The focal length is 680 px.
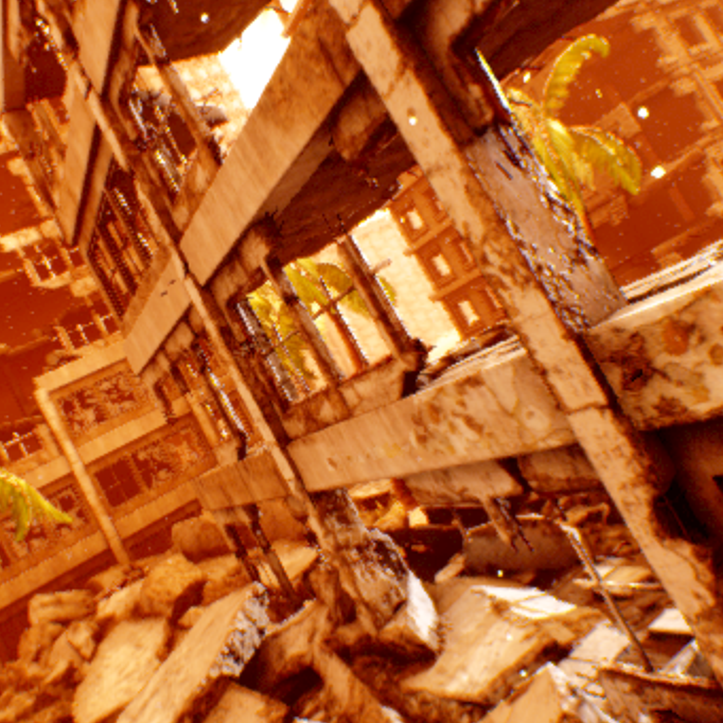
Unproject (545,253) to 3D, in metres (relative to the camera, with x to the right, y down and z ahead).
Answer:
(1.13, -0.70, 4.54)

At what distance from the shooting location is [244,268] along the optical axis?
25.7ft

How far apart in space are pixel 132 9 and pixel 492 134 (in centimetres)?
497

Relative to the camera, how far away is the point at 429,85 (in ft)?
14.6

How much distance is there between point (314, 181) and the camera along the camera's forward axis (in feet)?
24.8

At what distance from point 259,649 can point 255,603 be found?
0.70 metres

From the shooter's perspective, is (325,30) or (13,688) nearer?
(325,30)

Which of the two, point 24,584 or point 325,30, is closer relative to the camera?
point 325,30

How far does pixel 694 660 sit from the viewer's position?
21.0 ft

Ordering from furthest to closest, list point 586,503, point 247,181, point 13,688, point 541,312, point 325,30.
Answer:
point 13,688, point 586,503, point 247,181, point 325,30, point 541,312

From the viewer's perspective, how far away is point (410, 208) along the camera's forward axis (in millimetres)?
41318

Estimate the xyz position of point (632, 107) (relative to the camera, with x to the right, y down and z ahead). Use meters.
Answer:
(11.47, -11.15, 31.48)

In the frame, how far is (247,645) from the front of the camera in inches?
408

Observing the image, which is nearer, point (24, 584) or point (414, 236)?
point (24, 584)

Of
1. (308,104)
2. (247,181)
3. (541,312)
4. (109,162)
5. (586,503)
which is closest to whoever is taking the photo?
(541,312)

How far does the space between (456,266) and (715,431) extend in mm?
35207

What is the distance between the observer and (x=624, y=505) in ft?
15.5

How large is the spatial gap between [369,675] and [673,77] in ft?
97.2

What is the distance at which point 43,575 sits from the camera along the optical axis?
22.0 m

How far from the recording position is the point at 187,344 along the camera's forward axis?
10.3 meters

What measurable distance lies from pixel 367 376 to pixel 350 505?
2.81m

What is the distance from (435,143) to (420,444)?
282cm

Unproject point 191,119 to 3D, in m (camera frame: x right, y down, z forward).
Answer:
(-1.94, -2.73, 7.35)
